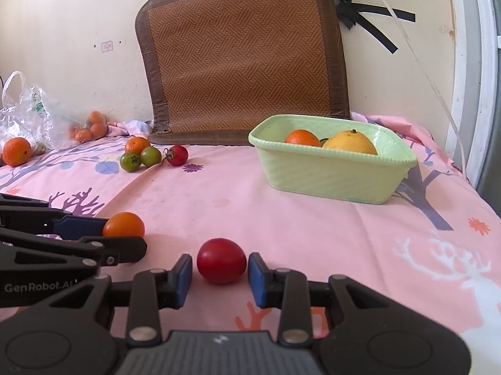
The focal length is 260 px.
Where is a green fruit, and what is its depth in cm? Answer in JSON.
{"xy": [129, 161], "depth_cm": 32.0}
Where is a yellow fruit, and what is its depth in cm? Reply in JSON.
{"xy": [352, 140], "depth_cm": 21.8}
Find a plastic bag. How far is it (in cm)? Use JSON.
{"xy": [37, 119], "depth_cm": 50.0}
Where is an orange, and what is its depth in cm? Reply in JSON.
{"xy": [125, 223], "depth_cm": 18.1}
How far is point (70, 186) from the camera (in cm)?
30.7
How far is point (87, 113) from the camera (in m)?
0.577
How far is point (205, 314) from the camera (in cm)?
14.0
